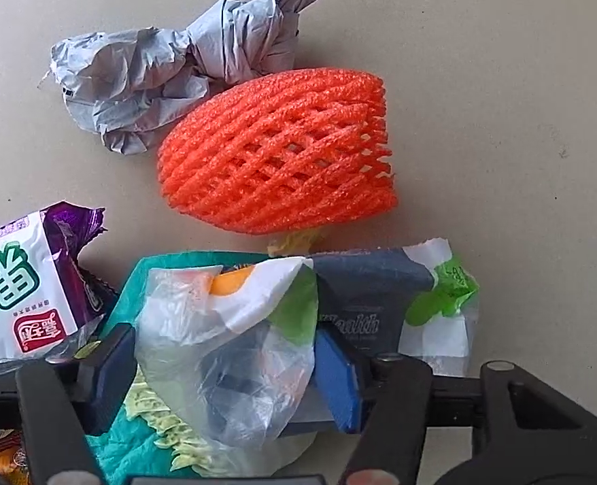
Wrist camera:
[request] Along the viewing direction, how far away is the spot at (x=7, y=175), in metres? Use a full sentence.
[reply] Relative to the camera, the spot at (x=7, y=175) sits at a depth of 0.221m.
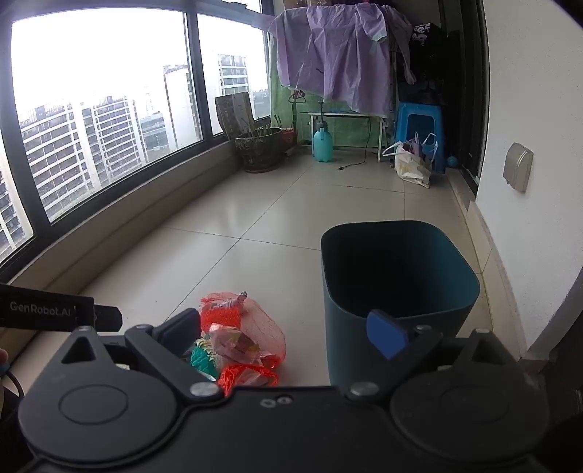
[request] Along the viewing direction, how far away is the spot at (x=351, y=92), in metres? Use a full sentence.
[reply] Relative to the camera, the spot at (x=351, y=92) sits at a depth of 1.410m.
